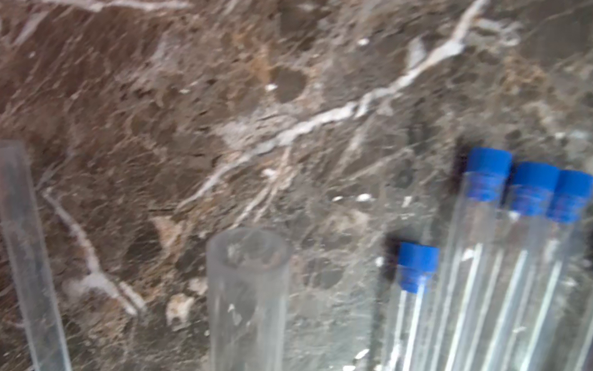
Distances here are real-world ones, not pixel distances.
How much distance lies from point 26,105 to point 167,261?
0.313 feet

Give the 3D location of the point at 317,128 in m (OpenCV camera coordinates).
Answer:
(0.008, -0.024, 0.182)

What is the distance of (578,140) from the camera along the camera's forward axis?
0.200 m

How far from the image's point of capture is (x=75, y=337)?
15.9 cm

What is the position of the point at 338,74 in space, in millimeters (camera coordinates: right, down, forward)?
(17, -48, 185)

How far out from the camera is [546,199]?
183 mm

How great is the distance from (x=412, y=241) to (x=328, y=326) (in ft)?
0.179

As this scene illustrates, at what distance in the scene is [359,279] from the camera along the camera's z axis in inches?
7.12

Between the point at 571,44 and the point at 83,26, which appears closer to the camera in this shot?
the point at 83,26

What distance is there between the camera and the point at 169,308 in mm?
166

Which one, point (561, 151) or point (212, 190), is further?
point (561, 151)

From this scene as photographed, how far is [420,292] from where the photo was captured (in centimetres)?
18.4

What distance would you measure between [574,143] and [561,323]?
7.9 centimetres

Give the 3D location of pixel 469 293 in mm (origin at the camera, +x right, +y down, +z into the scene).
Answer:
(79, 49, 188)

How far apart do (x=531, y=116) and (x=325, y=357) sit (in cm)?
14.2

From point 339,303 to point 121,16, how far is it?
0.162m

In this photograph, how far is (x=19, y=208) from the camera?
0.157 metres

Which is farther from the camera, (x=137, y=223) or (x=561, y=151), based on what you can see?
(x=561, y=151)

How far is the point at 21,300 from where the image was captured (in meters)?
0.154

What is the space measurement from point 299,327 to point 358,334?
0.028 metres

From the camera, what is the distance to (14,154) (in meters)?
0.158
